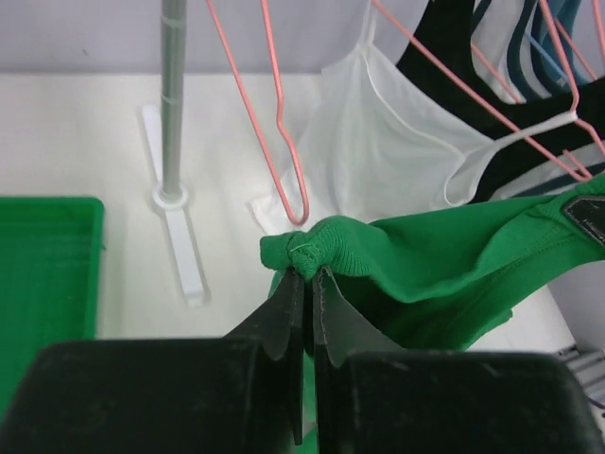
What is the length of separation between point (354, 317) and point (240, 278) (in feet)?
1.724

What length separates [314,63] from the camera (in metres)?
0.827

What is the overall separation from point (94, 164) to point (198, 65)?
0.289 metres

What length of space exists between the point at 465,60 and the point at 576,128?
0.152 meters

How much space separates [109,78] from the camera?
0.681m

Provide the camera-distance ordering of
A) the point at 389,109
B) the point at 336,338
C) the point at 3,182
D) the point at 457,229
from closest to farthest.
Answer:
the point at 336,338, the point at 457,229, the point at 389,109, the point at 3,182

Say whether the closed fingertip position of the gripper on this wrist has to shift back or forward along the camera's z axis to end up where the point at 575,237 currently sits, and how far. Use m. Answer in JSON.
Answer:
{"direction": "forward", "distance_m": 0.059}

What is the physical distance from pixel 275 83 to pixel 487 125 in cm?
45.3

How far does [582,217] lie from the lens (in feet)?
0.659

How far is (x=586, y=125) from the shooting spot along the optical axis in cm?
36.3

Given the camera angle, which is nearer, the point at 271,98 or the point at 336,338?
the point at 336,338

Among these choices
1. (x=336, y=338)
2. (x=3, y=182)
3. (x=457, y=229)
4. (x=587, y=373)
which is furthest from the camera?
(x=587, y=373)

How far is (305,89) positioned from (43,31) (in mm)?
476

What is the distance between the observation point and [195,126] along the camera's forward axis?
69.2 centimetres

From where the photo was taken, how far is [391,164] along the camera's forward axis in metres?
0.541

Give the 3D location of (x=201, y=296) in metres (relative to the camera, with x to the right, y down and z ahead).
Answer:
(-0.158, 0.103, 0.553)

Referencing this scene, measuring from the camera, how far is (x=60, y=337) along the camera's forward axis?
495mm

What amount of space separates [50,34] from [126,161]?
23.1 centimetres

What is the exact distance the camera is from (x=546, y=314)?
75.2cm

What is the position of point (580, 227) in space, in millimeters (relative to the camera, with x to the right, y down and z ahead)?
(152, 0, 202)

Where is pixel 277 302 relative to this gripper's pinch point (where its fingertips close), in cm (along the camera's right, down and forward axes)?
(-0.9, 0.1, -4.7)

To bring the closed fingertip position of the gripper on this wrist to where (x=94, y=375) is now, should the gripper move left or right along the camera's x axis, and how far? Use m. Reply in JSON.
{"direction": "left", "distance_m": 0.020}

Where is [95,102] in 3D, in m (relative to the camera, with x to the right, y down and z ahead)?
(-0.379, -0.223, 0.652)

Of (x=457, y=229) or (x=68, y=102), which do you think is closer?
(x=457, y=229)

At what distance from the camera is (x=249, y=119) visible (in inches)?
28.91

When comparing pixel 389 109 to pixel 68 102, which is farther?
pixel 68 102

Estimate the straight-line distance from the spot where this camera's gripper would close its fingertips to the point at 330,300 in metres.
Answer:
0.046
